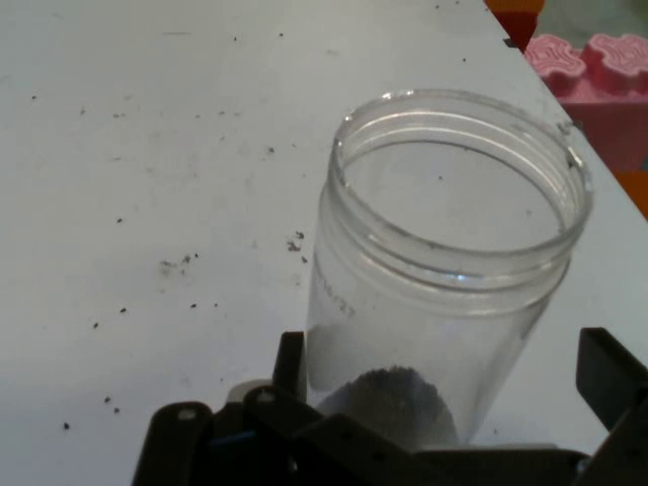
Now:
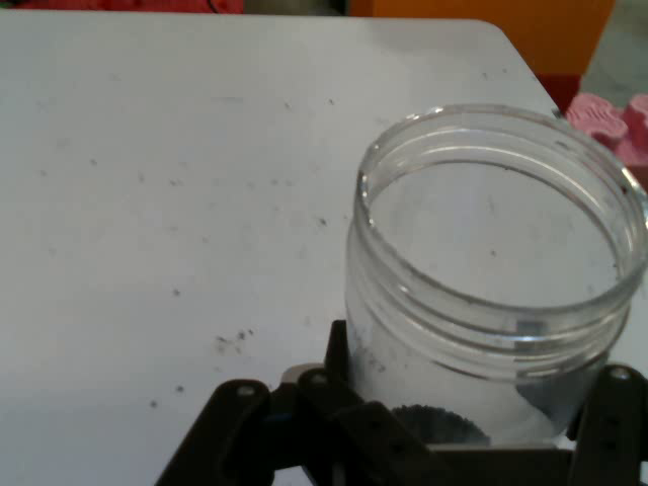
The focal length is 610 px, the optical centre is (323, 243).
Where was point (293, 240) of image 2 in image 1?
[241, 168]
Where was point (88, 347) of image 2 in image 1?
[31, 275]
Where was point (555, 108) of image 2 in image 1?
[507, 37]
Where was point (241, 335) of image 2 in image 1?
[186, 259]
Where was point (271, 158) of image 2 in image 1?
[219, 90]
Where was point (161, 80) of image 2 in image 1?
[104, 15]
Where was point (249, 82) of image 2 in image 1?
[196, 15]
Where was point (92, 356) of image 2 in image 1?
[35, 283]
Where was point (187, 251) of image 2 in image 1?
[132, 181]
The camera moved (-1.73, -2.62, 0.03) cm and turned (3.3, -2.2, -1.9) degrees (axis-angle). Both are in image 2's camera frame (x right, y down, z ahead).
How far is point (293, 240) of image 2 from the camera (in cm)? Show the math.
Same point in image 1: (241, 168)
Lens distortion: small
Corrected for the turn = (241, 168) rotated by (-3.3, 2.2, 1.9) degrees = (267, 201)
Parallax in y = 201 - 240 = -39 px
Pixels from centre = 201 - 243 = -42 px
Depth = (focal length * move down - pixels from centre * move ahead) / parallax = (610 * (-2.62) - (-42) * 0.03) / (-39) = (-1598.2 - (-1.26)) / (-39) = -1596.94 / (-39) = 40.9 cm
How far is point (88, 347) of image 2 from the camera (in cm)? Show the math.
Same point in image 1: (31, 275)
Lens distortion: small
Corrected for the turn = (31, 275) rotated by (-3.3, 2.2, 1.9) degrees = (57, 300)
Parallax in y = 300 - 347 = -47 px
Pixels from centre = 300 - 243 = 57 px
Depth = (focal length * move down - pixels from centre * move ahead) / parallax = (610 * (-2.62) - 57 * 0.03) / (-47) = (-1598.2 - 1.71) / (-47) = -1599.91 / (-47) = 34.0 cm
